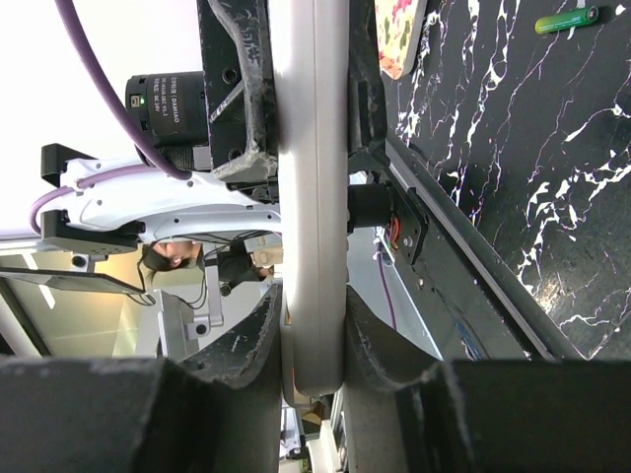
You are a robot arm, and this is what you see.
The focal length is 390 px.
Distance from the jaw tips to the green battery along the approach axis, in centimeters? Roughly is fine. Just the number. 18
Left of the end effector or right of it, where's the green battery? right
